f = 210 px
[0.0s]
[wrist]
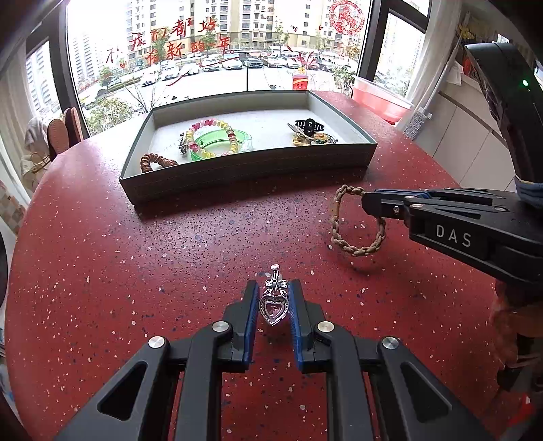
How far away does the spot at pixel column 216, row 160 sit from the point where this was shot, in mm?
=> around 182 mm
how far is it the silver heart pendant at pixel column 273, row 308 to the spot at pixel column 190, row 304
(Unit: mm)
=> around 59 mm
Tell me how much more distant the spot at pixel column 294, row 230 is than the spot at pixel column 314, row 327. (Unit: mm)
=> around 104 mm
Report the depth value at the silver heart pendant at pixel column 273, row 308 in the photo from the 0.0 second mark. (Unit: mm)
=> around 122 mm
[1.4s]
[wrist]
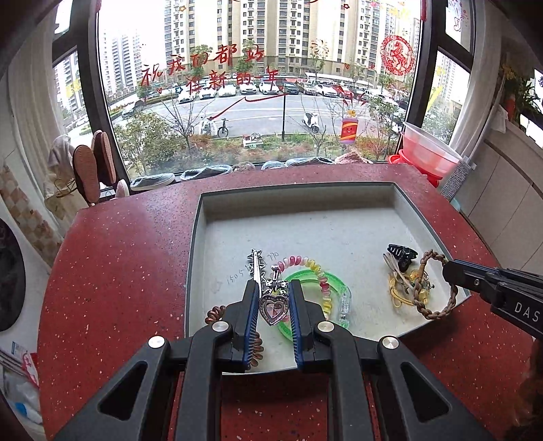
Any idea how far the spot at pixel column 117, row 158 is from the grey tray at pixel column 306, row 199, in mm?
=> around 1111 mm
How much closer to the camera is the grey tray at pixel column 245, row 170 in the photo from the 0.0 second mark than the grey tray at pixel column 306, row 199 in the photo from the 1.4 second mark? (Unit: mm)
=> 84 mm
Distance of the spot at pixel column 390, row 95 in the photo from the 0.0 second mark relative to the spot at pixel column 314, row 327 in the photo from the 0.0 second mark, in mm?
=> around 1123 mm
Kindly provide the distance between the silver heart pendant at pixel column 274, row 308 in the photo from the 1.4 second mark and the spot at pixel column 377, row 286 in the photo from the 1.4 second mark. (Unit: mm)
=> around 140 mm
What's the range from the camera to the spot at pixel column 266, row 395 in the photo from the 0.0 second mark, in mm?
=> around 97 mm
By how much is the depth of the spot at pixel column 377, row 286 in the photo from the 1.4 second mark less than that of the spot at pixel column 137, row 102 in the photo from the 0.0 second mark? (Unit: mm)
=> 2698 mm
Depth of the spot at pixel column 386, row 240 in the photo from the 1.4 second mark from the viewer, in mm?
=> around 249 mm
